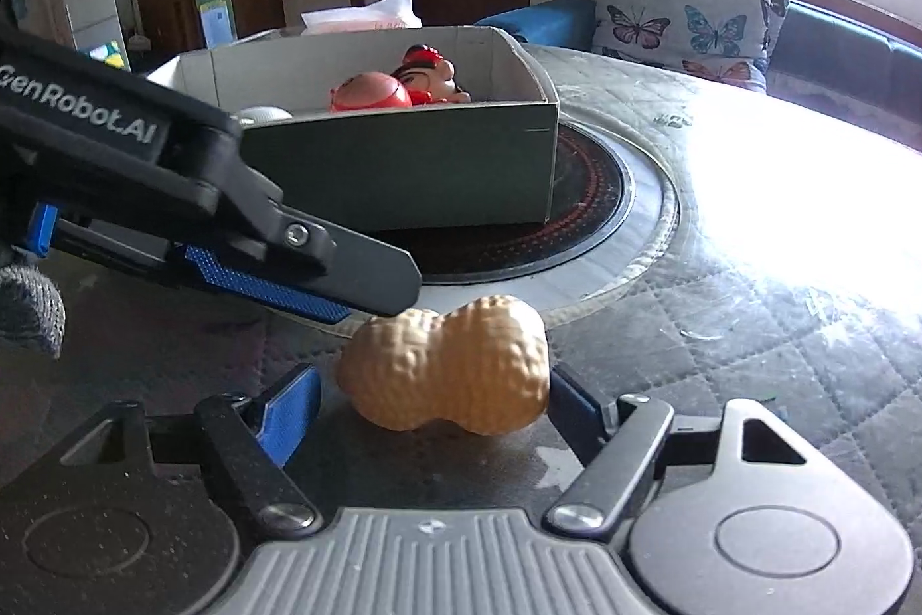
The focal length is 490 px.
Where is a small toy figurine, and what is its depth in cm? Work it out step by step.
Pixel: (371, 88)
Opposite edges: (331, 93), (405, 88)
Size in the image = √((405 − 331)² + (93 − 88)²) = 74 px
True size ≈ 4.2 cm
Depth = focal length × true size ÷ size in the image = 490 × 4.2 ÷ 74 = 27.8 cm
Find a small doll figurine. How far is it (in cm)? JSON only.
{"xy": [426, 74], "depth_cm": 29.9}
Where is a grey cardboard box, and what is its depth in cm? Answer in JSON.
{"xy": [478, 163], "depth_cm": 24.1}
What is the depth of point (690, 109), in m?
0.398
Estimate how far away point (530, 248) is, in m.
0.249
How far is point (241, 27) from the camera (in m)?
3.076
